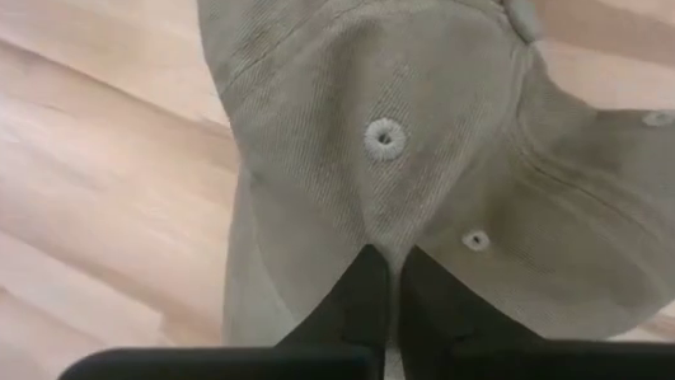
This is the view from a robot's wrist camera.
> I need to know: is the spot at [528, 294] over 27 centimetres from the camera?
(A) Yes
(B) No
B
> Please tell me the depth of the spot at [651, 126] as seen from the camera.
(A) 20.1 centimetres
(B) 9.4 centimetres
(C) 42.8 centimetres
A
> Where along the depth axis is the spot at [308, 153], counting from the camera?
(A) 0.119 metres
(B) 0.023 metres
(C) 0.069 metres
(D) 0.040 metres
A
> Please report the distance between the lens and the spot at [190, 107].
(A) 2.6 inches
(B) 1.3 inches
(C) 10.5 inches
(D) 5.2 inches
C
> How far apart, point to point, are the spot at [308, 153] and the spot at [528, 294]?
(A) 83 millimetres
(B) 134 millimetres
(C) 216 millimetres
B
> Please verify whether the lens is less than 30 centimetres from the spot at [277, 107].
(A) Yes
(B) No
A
